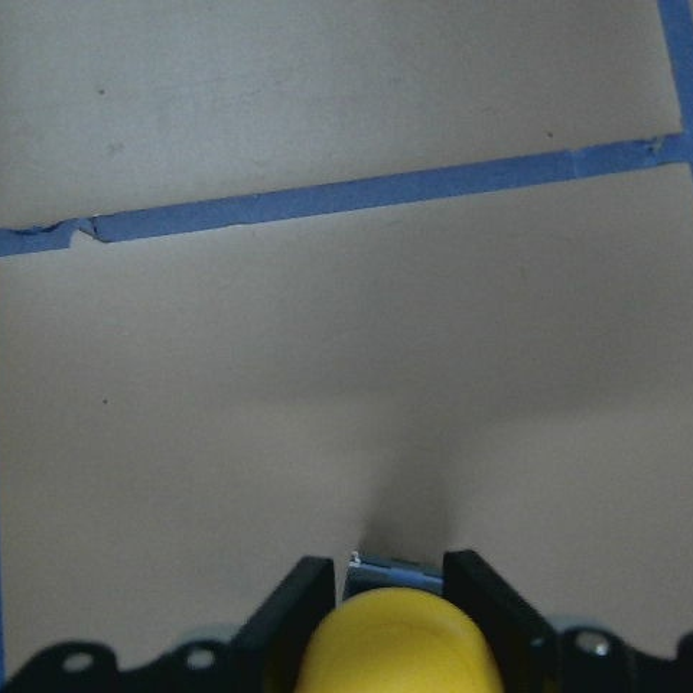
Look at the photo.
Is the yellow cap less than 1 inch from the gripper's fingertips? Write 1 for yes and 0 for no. 0
